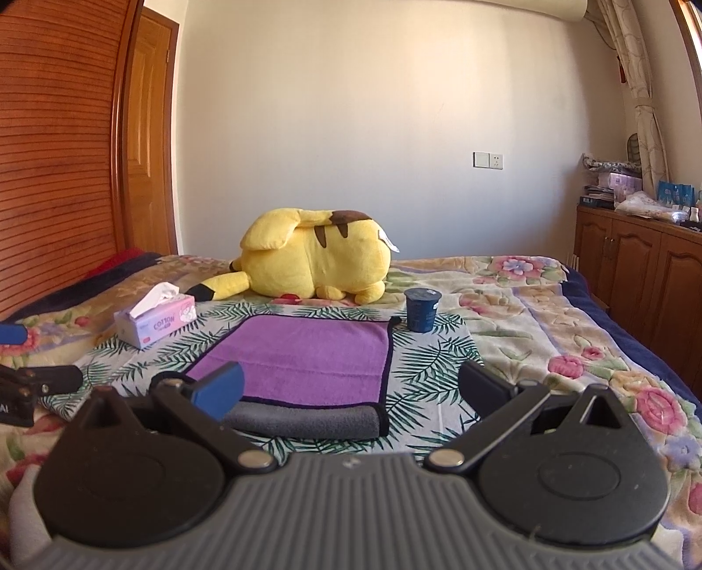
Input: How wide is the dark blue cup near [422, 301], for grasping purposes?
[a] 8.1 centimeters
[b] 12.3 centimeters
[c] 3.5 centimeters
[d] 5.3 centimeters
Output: [d]
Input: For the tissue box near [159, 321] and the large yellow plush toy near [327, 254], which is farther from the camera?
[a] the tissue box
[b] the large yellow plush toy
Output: [b]
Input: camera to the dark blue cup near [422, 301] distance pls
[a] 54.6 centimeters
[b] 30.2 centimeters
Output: [a]
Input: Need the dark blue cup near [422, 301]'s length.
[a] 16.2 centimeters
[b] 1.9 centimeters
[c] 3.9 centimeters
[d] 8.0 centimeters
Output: [d]
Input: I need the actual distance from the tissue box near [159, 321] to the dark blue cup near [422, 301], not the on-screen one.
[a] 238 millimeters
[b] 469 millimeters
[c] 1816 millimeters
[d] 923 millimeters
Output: [b]
